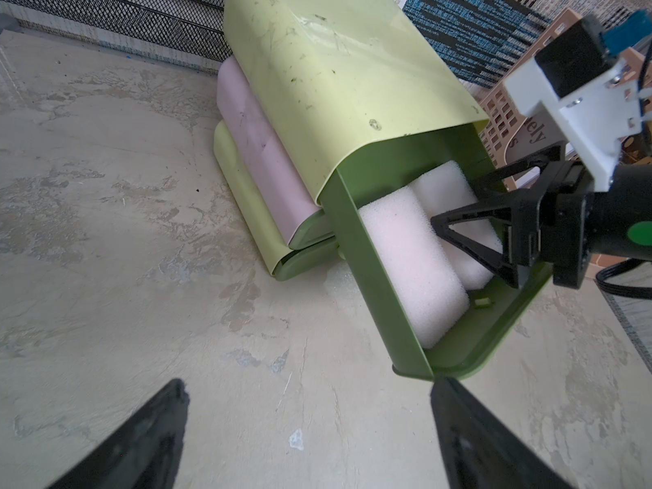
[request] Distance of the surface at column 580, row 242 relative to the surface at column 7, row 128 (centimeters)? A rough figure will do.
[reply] 57 centimeters.
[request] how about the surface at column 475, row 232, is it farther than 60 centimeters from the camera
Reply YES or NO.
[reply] NO.
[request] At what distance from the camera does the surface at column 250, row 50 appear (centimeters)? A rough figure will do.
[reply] 22 centimeters.
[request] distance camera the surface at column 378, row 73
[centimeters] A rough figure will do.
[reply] 21 centimeters.
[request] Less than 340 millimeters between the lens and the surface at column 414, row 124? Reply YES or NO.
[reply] YES.
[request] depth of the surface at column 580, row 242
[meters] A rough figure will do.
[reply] 0.18 meters.
